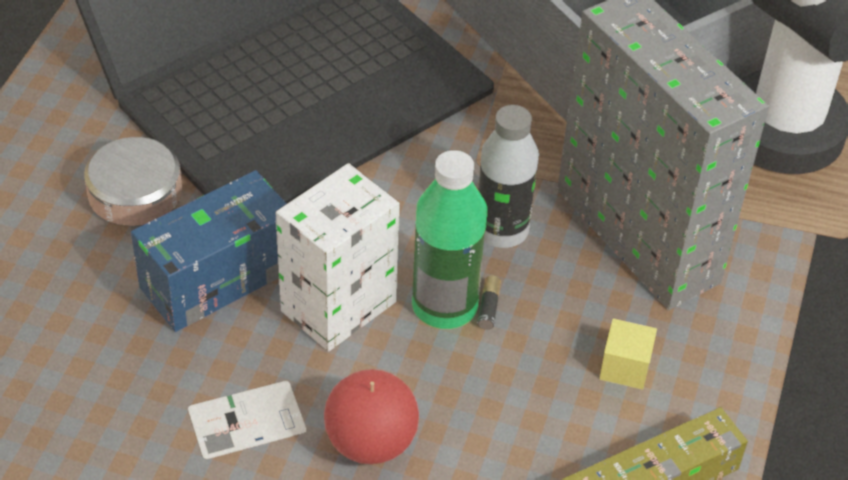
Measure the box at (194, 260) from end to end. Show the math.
Real size ≈ 13.6 cm
Opposite edges: (140, 288), (276, 220)
Size in pixels = √((276 - 140)² + (288 - 220)²) = 152 px
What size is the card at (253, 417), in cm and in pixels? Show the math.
Real size ≈ 8.5 cm
Opposite edges: (196, 433), (297, 406)
Size in pixels = √((297 - 196)² + (433 - 406)²) = 105 px
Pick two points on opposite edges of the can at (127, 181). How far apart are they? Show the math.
Real size ≈ 8.4 cm
Opposite edges: (86, 188), (180, 174)
Size in pixels = √((180 - 86)² + (188 - 174)²) = 95 px
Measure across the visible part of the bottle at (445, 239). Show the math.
Real size ≈ 5.6 cm
Opposite edges: (415, 238), (483, 242)
Size in pixels = √((483 - 415)² + (242 - 238)²) = 68 px
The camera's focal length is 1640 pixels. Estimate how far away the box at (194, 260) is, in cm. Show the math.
Distance = focal length × real size / size in pixels = 1640 × 13.6 / 152 = 146.7 cm
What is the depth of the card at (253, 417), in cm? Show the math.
Distance = focal length × real size / size in pixels = 1640 × 8.5 / 105 = 132.8 cm
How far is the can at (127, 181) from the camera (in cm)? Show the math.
Distance = focal length × real size / size in pixels = 1640 × 8.4 / 95 = 145.0 cm
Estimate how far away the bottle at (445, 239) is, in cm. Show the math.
Distance = focal length × real size / size in pixels = 1640 × 5.6 / 68 = 135.1 cm
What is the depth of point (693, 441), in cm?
129.1
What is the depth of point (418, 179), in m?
1.525
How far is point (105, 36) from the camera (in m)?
1.545
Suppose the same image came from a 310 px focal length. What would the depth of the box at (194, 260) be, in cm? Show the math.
Distance = focal length × real size / size in pixels = 310 × 13.6 / 152 = 27.7 cm
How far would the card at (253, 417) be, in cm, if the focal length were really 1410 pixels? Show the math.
Distance = focal length × real size / size in pixels = 1410 × 8.5 / 105 = 114.1 cm
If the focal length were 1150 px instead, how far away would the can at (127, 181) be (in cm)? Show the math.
Distance = focal length × real size / size in pixels = 1150 × 8.4 / 95 = 101.7 cm
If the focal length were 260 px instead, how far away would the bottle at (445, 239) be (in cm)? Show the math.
Distance = focal length × real size / size in pixels = 260 × 5.6 / 68 = 21.4 cm
